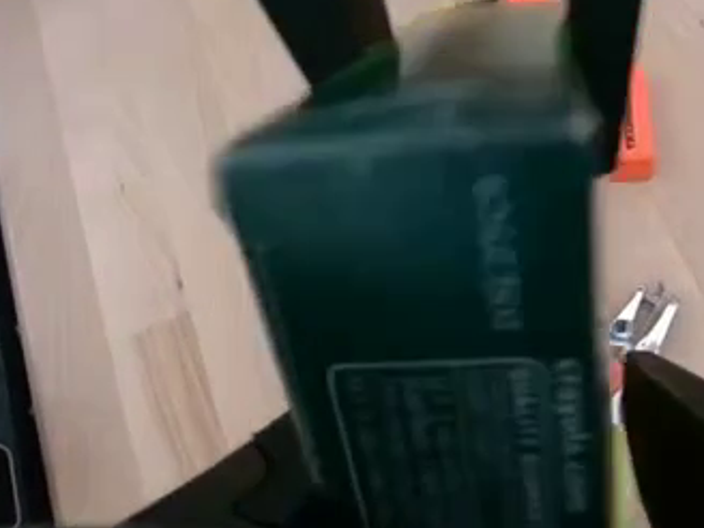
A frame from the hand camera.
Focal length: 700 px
The estimated depth of the surface at (31, 82) from the camera is 0.446 meters.
From the lens, the surface at (250, 494) is about 0.065 meters away.
Seen from the camera, the surface at (181, 67) lies at a depth of 0.416 meters.
The range from the camera to the surface at (172, 110) is 0.409 meters.
The surface at (681, 378) and the surface at (683, 288) sit about 0.237 meters from each other.
In this image, the depth of the surface at (683, 288) is roughly 0.299 meters.
Along the camera's viewing axis, the surface at (681, 378) is 0.088 meters out.
Along the camera's viewing axis, the surface at (168, 262) is 0.382 meters out.
